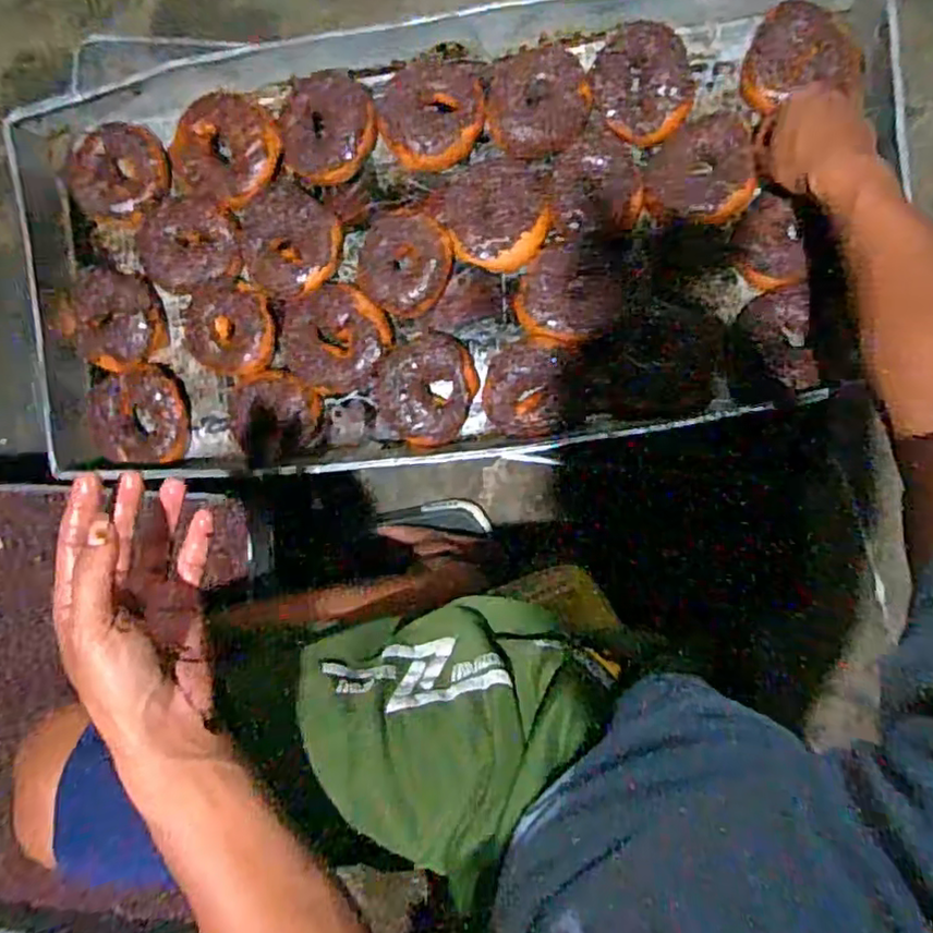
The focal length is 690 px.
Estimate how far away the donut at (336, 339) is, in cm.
66.4
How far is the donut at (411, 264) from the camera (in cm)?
66.2
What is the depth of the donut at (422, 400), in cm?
66.6
